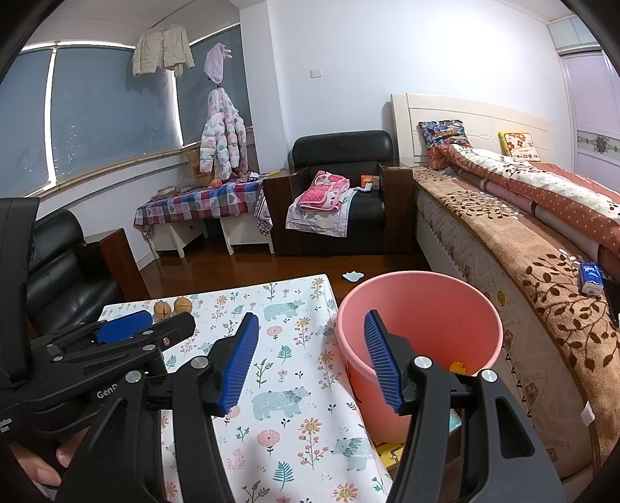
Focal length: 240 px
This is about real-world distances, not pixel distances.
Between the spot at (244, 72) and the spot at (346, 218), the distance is 1.75 metres.
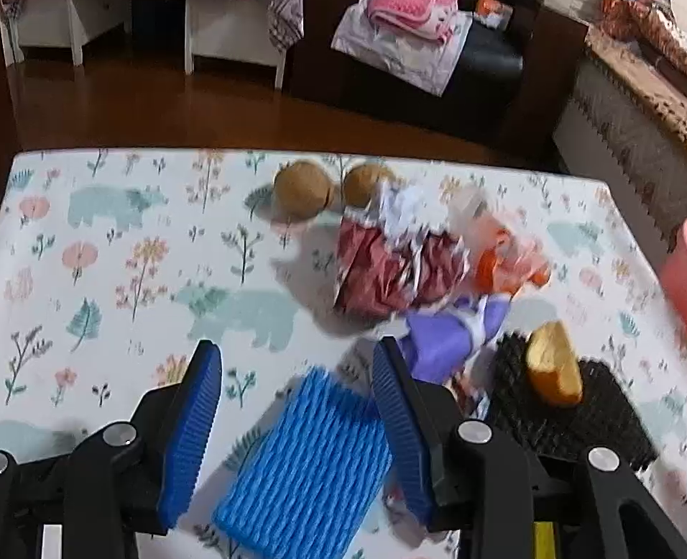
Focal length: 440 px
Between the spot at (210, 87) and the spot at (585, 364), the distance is 1.50 metres.
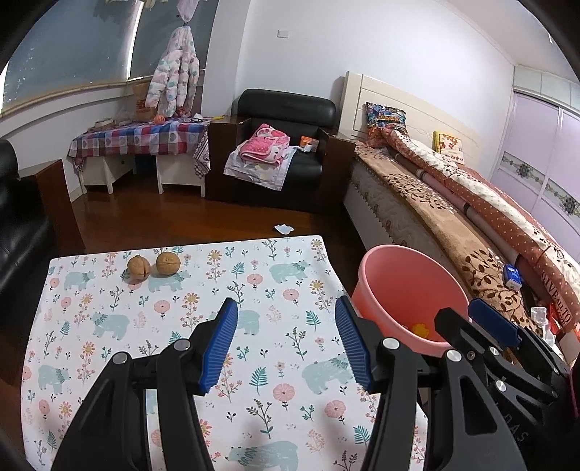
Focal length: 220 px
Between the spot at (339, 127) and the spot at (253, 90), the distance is 0.79 metres.
